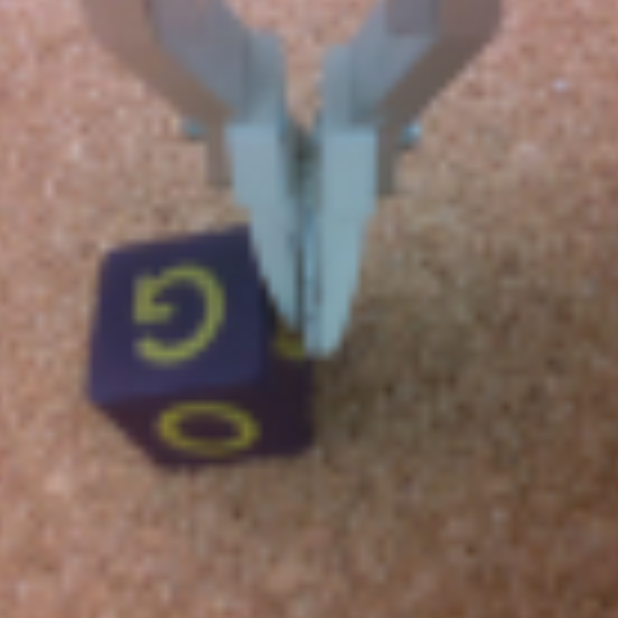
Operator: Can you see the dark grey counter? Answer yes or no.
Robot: no
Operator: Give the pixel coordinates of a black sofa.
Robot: no black sofa in this image
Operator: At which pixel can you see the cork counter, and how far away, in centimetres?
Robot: (532, 452), 18.7 centimetres
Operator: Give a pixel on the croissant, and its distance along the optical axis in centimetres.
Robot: not in the image
